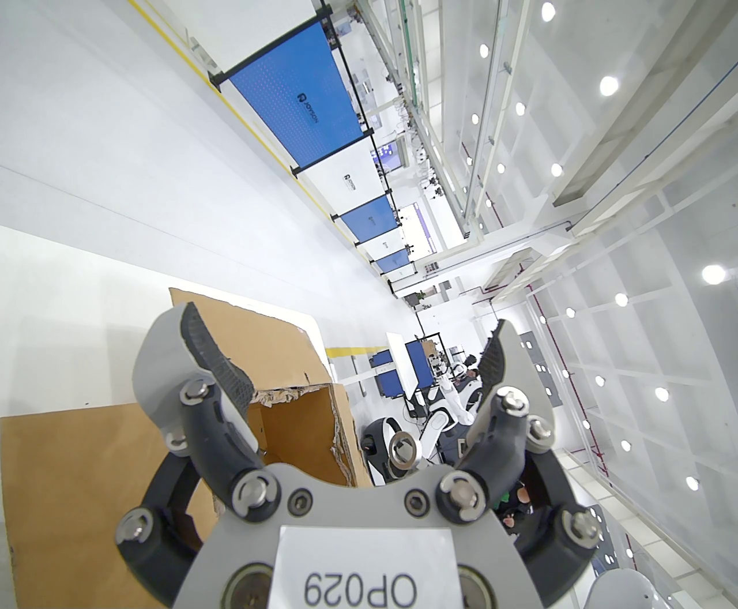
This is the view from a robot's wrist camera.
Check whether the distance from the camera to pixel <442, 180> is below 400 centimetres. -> no
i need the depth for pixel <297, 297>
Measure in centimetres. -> 247.0 centimetres
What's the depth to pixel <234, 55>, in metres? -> 2.162 metres
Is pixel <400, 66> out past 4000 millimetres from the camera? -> yes
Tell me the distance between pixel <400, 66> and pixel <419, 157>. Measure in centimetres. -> 247.1 centimetres
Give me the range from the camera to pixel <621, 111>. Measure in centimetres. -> 293.7 centimetres
